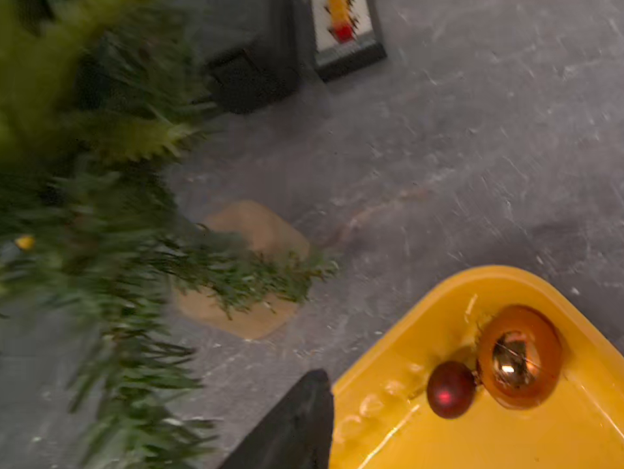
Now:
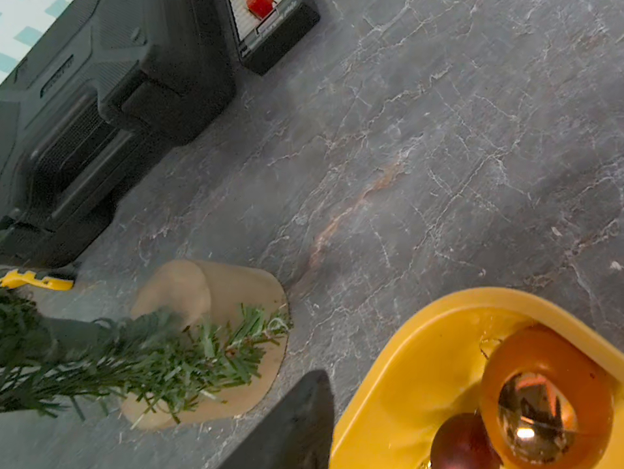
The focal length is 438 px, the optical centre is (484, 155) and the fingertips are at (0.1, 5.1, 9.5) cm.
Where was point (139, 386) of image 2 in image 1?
[209, 283]
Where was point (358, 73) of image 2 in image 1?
[410, 108]
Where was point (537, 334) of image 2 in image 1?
[525, 312]
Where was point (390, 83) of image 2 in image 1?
[435, 124]
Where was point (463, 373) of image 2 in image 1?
[460, 334]
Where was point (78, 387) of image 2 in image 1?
[172, 268]
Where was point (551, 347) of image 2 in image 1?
[533, 321]
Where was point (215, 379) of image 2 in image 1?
[277, 291]
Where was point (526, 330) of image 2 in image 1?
[518, 308]
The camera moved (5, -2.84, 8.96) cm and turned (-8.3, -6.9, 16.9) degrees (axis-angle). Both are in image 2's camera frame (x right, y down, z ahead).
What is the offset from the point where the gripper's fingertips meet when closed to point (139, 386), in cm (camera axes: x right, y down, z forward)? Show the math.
In image 1: (209, 283)
Lens distortion: small
With the camera's turn undone = (209, 283) rotated by (8.3, 6.9, -16.9) degrees = (321, 271)
Shift in x = 321 − 139 = 182 px
Pixels from centre = 321 − 484 = -163 px
Depth = (focal length × move right − pixels from centre × move ahead) / shift = (438 × 5 − (-163) × 8.96) / 182 = (2190 − (-1460.48)) / 182 = 3650.48 / 182 = 20.1 cm
Right of the camera ≈ -15.9 cm
Down from the camera ≈ 9.9 cm
Offset = (right, down, depth) − fingertips = (-15.9, 9.9, 20.1) − (0.1, 5.1, 9.5) = (-16.0, 4.8, 10.6) cm
Is that point where the fingertips would close? no
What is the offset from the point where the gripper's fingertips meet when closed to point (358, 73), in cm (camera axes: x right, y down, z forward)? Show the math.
In image 1: (410, 108)
Lens distortion: small
With the camera's turn undone = (410, 108) rotated by (8.3, 6.9, -16.9) degrees = (442, 61)
Shift in x = 442 − 358 = 84 px
Pixels from centre = 442 − 484 = -42 px
Depth = (focal length × move right − pixels from centre × move ahead) / shift = (438 × 5 − (-42) × 8.96) / 84 = (2190 − (-376.32)) / 84 = 2566.32 / 84 = 30.6 cm
Right of the camera ≈ -8.8 cm
Down from the camera ≈ -5.3 cm
Offset = (right, down, depth) − fingertips = (-8.8, -5.3, 30.6) − (0.1, 5.1, 9.5) = (-8.9, -10.4, 21.1) cm
Is that point where the fingertips would close? no
